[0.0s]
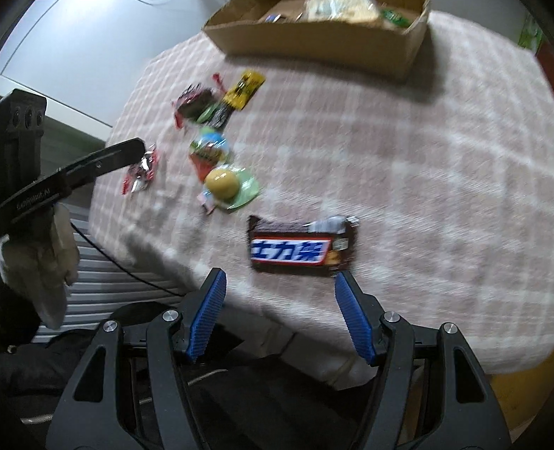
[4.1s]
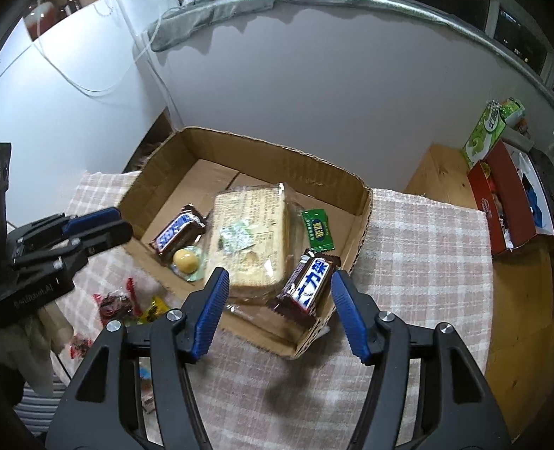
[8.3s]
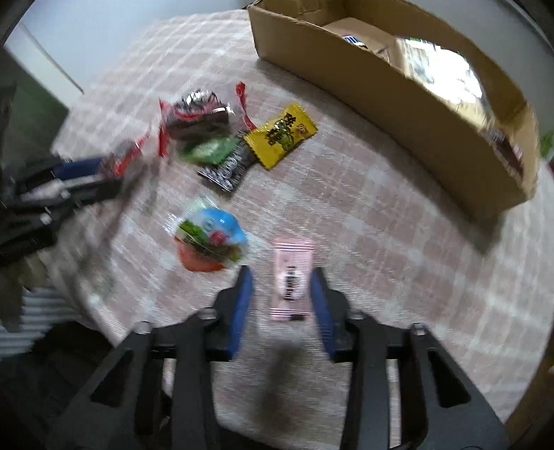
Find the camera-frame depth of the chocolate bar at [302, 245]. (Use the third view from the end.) About 13.9 cm.
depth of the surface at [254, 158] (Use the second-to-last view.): About 24.2 cm.
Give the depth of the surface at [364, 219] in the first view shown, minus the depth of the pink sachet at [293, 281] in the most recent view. 2.0 cm.
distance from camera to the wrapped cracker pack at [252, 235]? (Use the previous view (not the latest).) About 19.9 cm.
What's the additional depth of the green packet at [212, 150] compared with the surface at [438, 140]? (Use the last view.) About 4.0 cm.
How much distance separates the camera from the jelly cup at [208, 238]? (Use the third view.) About 11.2 cm.
